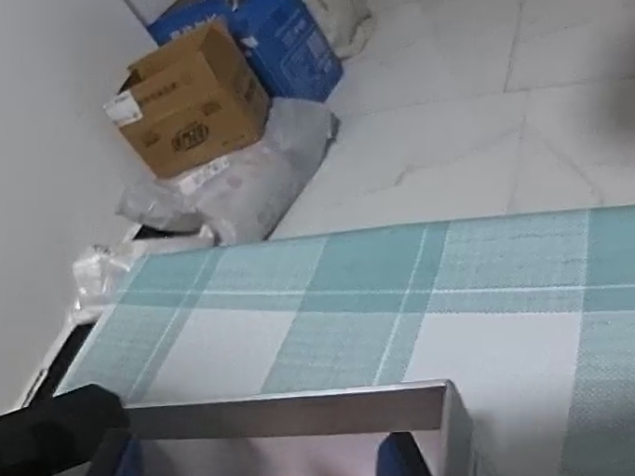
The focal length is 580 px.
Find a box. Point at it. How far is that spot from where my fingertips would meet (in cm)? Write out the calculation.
Where the fingertips would meet: pixel (267, 453), depth ≈ 12.9 cm
Box: pixel (192, 103), depth ≈ 105.9 cm
Ahead = object depth − fingertip depth = 105.9 − 12.9 = 93.0 cm
Right of the fingertips ≈ -13.7 cm
Down from the fingertips ≈ -40.5 cm
Straight-line distance = √(ahead² + right² + down²) = √(93.0² + (-13.7)² + (-40.5)²) = 102.4 cm
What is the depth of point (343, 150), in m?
1.17
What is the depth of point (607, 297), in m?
0.20
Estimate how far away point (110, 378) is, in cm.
33.1
